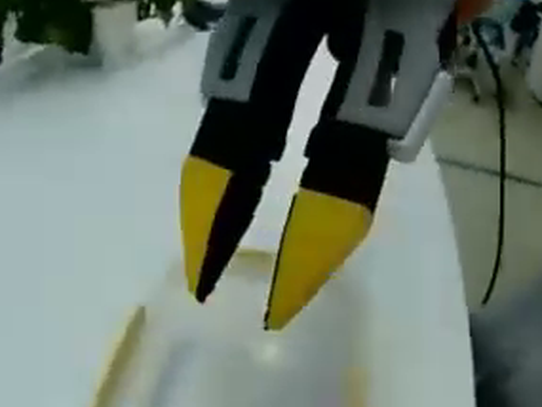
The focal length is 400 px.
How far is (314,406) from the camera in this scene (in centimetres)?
22.0

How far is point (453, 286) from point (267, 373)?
0.171 metres

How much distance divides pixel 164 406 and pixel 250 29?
0.205 meters

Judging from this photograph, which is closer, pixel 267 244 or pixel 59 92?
pixel 267 244

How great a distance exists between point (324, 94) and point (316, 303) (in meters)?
0.362

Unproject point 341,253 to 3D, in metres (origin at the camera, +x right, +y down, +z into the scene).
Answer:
(0.021, 0.015, 0.119)

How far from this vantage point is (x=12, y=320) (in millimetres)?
245

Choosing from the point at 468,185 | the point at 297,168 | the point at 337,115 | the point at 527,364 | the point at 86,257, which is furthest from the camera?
the point at 468,185

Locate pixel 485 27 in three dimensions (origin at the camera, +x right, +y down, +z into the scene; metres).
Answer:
(1.622, -1.349, 2.518)

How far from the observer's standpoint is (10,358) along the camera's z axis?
22.0cm

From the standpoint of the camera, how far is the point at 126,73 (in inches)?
23.80

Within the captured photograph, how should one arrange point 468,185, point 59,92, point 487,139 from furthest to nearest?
1. point 487,139
2. point 468,185
3. point 59,92

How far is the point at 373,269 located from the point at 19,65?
77.3 centimetres

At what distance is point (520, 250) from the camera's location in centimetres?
157.4

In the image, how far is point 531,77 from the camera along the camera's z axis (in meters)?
3.031

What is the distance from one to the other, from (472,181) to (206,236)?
209.4 cm

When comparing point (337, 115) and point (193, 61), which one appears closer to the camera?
point (337, 115)

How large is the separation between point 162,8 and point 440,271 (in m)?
0.598

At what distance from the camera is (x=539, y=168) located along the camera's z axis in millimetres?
2137

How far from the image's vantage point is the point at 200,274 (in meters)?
0.139

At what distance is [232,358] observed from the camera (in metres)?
0.242

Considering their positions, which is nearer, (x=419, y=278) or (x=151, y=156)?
(x=419, y=278)

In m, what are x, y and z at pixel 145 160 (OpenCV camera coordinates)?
(-0.130, -0.046, 0.408)
